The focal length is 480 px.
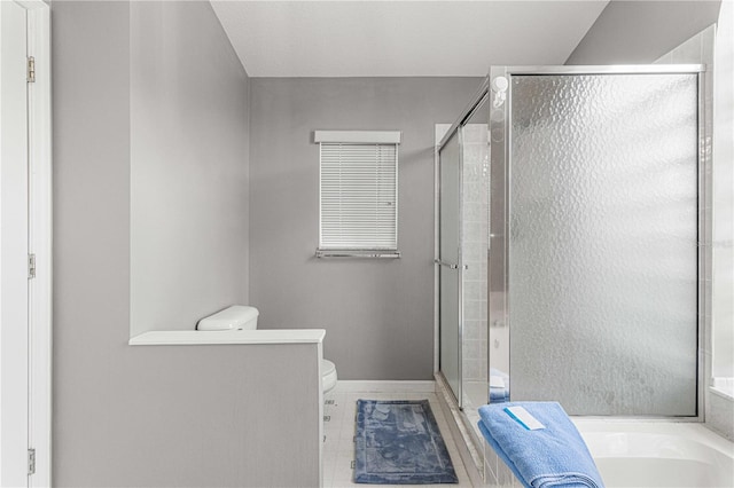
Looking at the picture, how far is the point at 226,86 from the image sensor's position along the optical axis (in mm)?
2961

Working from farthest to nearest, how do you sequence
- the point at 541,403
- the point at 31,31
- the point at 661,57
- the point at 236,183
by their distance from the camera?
the point at 236,183 → the point at 661,57 → the point at 31,31 → the point at 541,403

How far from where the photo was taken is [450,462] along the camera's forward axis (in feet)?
8.07

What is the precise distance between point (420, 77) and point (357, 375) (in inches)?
90.8

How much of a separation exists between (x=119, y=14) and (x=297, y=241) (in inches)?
82.0

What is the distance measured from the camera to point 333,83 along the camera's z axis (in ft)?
11.8

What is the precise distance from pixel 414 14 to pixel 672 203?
1660 millimetres

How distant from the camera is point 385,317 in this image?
3.62 m

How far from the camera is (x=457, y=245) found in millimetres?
2916

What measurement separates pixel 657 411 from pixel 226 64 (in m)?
2.88

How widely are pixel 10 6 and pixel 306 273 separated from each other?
7.83 ft

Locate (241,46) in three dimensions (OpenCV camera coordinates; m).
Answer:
(-0.81, -1.28, 3.09)

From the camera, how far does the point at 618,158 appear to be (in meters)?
1.80

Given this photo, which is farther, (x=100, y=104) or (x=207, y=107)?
(x=207, y=107)

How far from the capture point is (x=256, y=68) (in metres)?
3.45

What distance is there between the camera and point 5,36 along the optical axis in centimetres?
155

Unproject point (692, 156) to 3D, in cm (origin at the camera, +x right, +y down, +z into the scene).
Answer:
(123, -33, 181)

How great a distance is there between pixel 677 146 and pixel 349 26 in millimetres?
1845

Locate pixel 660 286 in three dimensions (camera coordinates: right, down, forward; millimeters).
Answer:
(1113, 163, 1812)

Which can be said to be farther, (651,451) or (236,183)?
(236,183)

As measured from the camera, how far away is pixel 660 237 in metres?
1.81

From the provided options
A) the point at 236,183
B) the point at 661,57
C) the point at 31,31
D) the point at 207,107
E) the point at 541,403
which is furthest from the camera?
the point at 236,183

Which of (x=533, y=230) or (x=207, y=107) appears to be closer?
(x=533, y=230)
